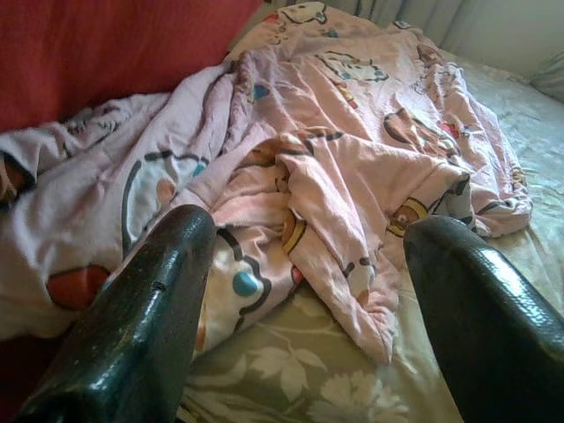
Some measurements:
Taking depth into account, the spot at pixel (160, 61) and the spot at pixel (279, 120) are 9 inches apart.
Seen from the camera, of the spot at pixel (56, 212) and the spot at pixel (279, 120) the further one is the spot at pixel (279, 120).
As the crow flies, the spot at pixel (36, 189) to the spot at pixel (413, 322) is 18 inches.
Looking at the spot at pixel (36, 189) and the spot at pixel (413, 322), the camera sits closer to the spot at pixel (36, 189).
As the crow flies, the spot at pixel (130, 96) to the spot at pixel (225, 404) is 17 inches.
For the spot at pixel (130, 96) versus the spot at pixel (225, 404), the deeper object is the spot at pixel (130, 96).
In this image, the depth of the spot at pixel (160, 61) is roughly 21 inches.
